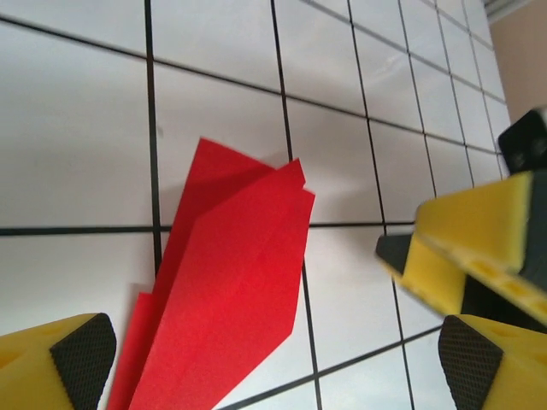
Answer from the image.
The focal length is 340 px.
Query: How much further from the camera does the point at <173, 202> appear to be than the point at <533, 285>? I need it in centimeters. Format: JSON
Result: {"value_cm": 8.1}
Query: Estimate depth: the point at <124, 167>. I need it in centimeters. Format: JSON
Result: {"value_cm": 17.6}
Query: Is the point at <101, 69> further back in the scene than the point at <397, 360>? Format: JSON
Result: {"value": false}
Query: From the viewpoint of this shot, is the point at <508, 315> under 40 cm away? Format: JSON
Result: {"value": true}
Query: What's the distance between the point at <173, 202> and the point at <124, 167>? I need it in centimeters. Format: JSON
Result: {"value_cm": 3.1}
Query: How far is the point at <223, 142> from me, looking through this camera? I need it in centimeters. Format: JSON
Result: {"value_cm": 21.6}
Query: Distance of the point at <508, 315> relative to the point at <533, 285>? I need it in centimeters. Format: JSON
Result: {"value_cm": 9.4}
